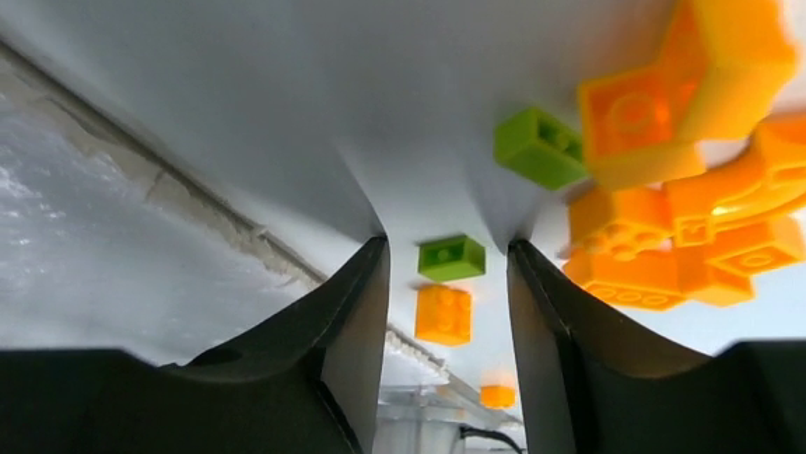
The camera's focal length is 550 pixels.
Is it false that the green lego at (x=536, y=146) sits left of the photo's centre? yes
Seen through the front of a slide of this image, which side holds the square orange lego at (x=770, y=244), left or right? right
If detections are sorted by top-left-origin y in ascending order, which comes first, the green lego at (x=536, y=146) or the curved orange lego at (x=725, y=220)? the green lego
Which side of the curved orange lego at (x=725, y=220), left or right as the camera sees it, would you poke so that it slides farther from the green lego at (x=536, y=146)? left
